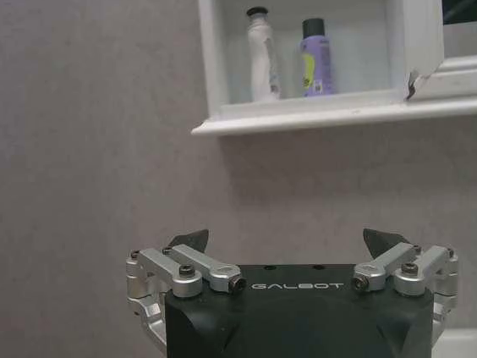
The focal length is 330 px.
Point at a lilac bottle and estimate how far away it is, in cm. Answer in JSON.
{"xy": [314, 46], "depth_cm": 47.9}
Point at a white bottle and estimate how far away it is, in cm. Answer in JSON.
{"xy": [265, 79], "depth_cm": 48.4}
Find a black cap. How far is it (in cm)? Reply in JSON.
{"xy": [314, 25], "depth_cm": 48.3}
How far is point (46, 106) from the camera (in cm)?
58.4
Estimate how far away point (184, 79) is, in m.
0.557
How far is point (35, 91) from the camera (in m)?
0.584
